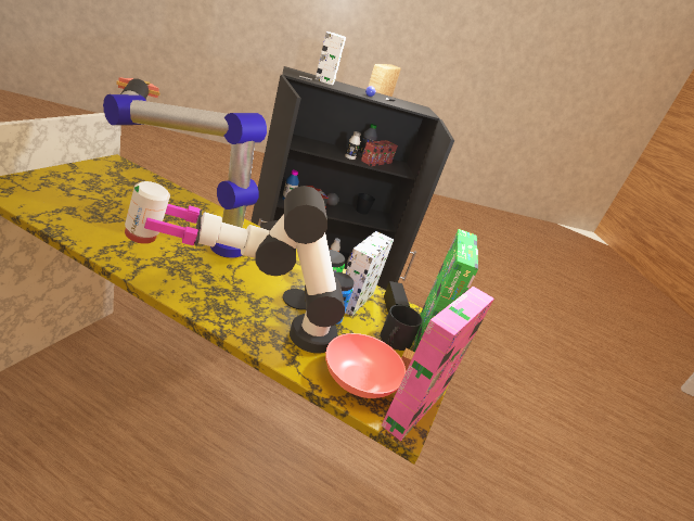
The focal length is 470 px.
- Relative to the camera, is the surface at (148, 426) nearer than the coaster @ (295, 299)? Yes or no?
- No
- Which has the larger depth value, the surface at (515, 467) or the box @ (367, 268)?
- The surface at (515, 467)
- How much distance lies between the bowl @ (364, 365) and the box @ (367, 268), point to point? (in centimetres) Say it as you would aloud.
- Twenty-five centimetres
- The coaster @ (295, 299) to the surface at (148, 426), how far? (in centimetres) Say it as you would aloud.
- Eighty-seven centimetres
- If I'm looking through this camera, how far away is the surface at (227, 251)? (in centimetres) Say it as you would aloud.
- One hundred thirty-five centimetres
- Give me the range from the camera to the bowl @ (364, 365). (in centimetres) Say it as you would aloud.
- One hundred twelve centimetres
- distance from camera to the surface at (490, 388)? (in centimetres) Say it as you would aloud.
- Two hundred forty-two centimetres
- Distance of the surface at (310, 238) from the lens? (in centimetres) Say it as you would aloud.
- Ninety-six centimetres
